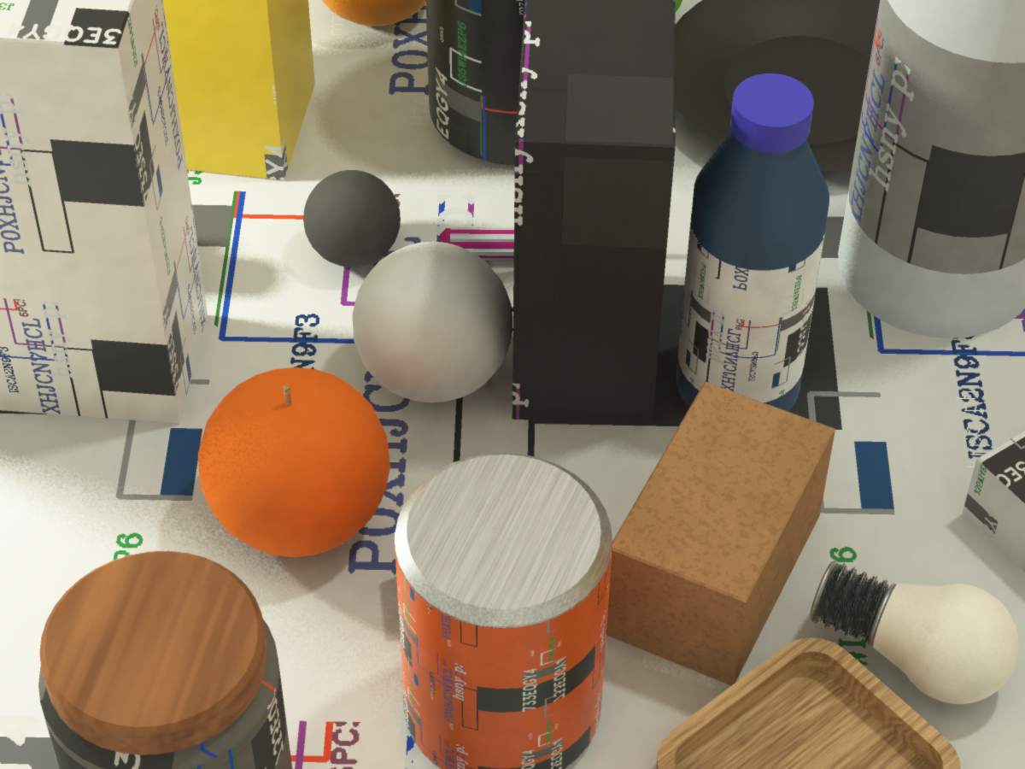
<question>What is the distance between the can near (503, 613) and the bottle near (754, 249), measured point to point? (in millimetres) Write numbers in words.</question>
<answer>one hundred ninety-seven millimetres</answer>
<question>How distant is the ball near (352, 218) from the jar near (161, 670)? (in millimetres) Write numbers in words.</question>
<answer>three hundred three millimetres</answer>
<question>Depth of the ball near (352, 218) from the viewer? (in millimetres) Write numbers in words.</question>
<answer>nine hundred forty-nine millimetres</answer>
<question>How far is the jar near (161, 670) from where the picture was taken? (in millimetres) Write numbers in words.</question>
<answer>six hundred ninety-seven millimetres</answer>
